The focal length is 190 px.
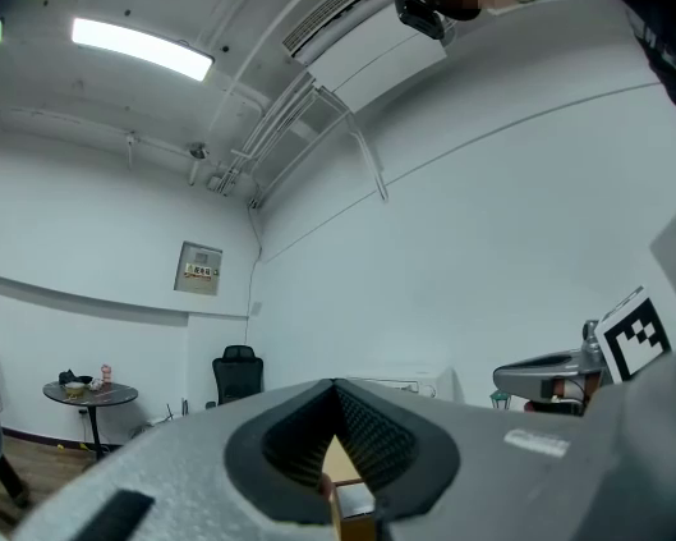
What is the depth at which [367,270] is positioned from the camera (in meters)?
1.183

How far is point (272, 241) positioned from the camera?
2162mm

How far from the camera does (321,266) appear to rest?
1.483 meters

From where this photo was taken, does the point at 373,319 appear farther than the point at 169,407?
No

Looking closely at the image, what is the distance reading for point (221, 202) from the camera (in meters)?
2.170

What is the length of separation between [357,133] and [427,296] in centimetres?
137.4

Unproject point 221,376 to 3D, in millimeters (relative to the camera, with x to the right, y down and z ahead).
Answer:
(-1111, 1002, 1493)

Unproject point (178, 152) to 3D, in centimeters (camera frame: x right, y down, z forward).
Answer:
(-157.0, -123.0, 144.3)

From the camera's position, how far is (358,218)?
1334 millimetres

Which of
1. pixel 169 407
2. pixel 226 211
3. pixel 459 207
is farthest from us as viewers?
pixel 226 211

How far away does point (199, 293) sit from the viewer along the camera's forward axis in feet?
5.643

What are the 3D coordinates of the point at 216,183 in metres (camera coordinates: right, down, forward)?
(-1.449, -1.087, 2.013)

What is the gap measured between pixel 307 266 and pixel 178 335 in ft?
4.904

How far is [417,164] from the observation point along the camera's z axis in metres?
1.101

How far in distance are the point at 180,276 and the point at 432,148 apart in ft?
7.854

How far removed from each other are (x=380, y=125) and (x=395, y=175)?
0.619 metres

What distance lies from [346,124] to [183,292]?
228.5 cm

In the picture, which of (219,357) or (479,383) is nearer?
(479,383)

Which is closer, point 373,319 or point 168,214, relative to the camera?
point 373,319

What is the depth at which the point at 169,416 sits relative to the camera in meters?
1.137

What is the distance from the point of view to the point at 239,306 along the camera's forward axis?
1.971 meters

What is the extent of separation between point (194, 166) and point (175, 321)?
5.459ft

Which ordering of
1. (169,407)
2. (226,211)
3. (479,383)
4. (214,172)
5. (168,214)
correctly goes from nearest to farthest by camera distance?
(479,383) → (169,407) → (168,214) → (214,172) → (226,211)
